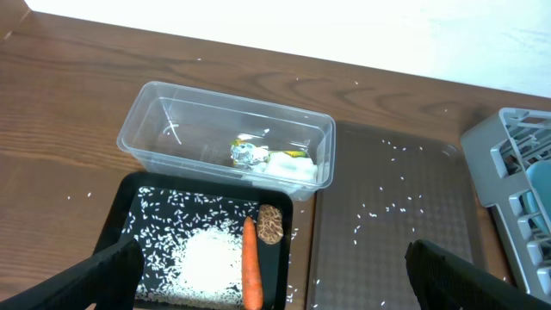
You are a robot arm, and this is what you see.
The distance from the camera to the spot at <255, 188> is 45.2 centimeters.
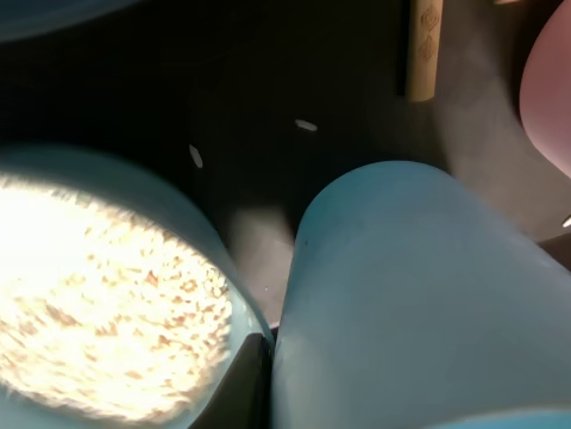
The distance from the camera to the spot at <150, 193> is 11.1 centimeters.
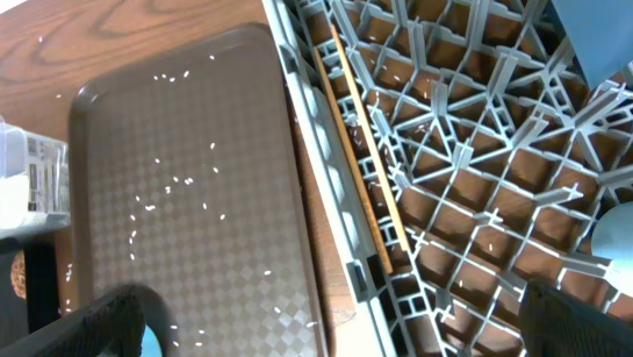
The distance from the camera to the spot at <596, 271> is 27.4 centimeters.
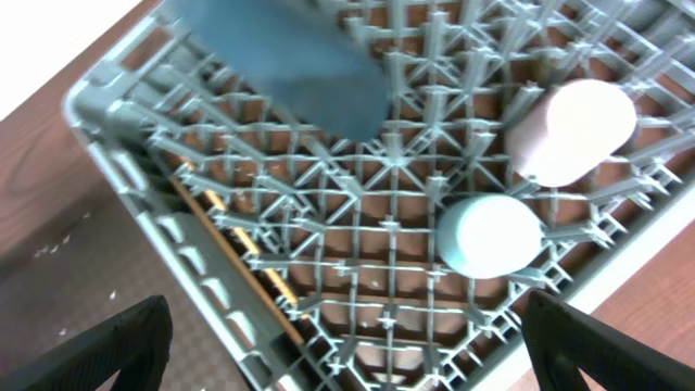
The distance from the camera to the spot at <565, 159> is 26.6 centimeters.
